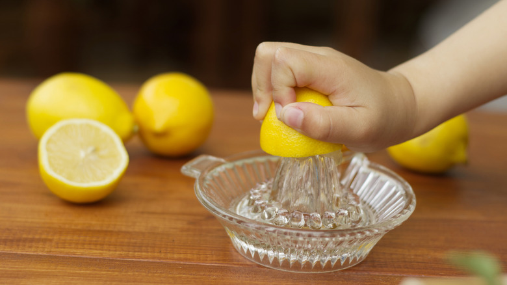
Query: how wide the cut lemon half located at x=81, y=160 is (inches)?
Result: ~2.4 inches
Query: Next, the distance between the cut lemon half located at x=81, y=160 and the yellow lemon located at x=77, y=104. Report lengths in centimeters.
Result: ~7.2 centimeters
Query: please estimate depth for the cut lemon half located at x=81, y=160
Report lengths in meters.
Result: ~0.531 meters
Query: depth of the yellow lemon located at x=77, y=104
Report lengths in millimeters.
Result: ~588 millimeters
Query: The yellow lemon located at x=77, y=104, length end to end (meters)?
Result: ~0.080 meters
